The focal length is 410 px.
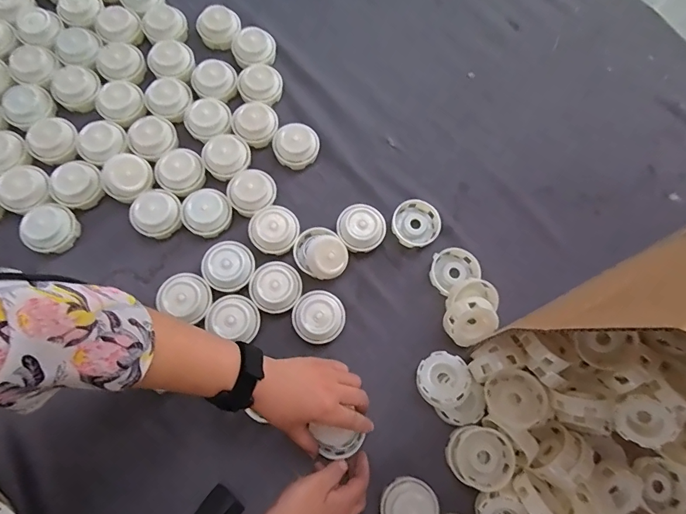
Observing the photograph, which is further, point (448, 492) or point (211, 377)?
point (448, 492)

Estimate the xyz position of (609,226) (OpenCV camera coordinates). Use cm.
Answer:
(39.8, -4.5, 61.9)

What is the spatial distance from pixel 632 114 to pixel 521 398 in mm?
532

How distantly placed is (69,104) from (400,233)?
56.9 centimetres

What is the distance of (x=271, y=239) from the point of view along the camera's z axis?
21.66 inches

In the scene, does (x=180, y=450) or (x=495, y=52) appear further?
(x=495, y=52)

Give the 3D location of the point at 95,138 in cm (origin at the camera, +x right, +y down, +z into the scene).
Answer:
(-36.7, -17.6, 61.1)

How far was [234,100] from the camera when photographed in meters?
0.664

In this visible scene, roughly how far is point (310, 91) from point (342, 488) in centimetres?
57.8

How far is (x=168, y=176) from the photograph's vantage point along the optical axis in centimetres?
57.4

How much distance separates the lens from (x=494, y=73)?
0.720 meters

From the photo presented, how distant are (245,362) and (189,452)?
168 millimetres

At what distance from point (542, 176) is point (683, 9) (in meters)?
1.914

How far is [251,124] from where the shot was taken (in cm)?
61.7

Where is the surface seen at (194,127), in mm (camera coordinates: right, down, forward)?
(-229, -199, 634)

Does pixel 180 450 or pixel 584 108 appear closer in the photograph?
pixel 180 450

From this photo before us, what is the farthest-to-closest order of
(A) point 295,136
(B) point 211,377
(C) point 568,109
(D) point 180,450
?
(C) point 568,109, (A) point 295,136, (D) point 180,450, (B) point 211,377

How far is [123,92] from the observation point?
646 millimetres

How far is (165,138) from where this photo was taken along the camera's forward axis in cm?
60.8

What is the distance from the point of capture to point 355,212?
552mm

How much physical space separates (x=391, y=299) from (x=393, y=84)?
38.8cm

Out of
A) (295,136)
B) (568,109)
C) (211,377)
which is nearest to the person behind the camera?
(211,377)

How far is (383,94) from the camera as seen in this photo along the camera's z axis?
2.301 ft
